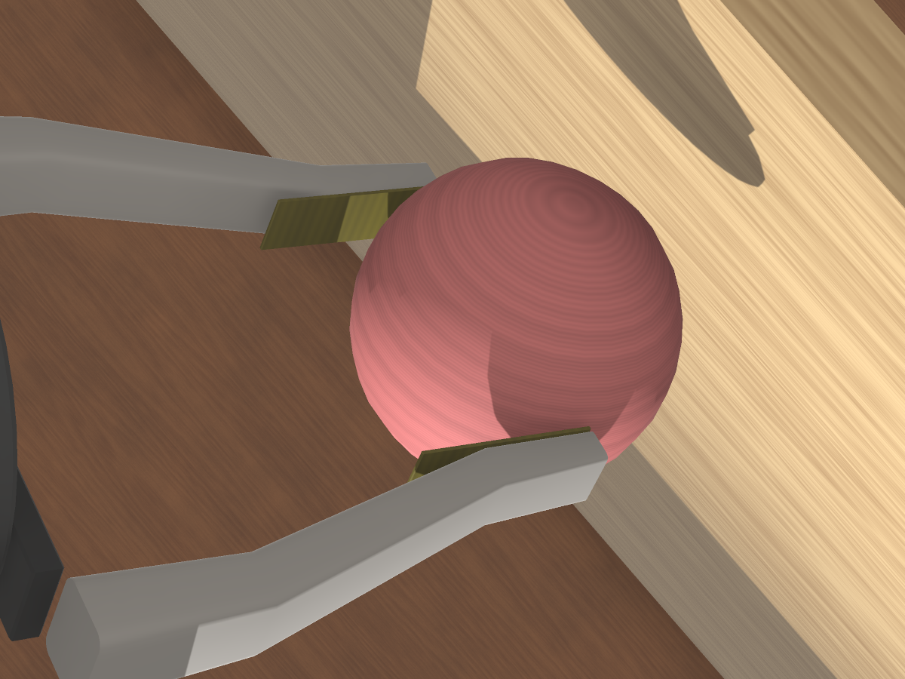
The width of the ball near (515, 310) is 2.6 in.
